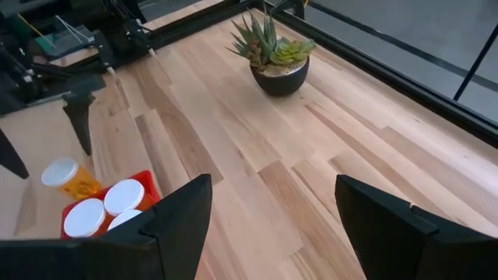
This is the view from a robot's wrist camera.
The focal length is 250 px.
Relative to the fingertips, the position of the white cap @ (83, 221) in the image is lower.
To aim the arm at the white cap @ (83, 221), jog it 0.20 m to the left and 0.13 m down.
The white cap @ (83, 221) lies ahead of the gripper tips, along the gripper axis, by 0.13 m.
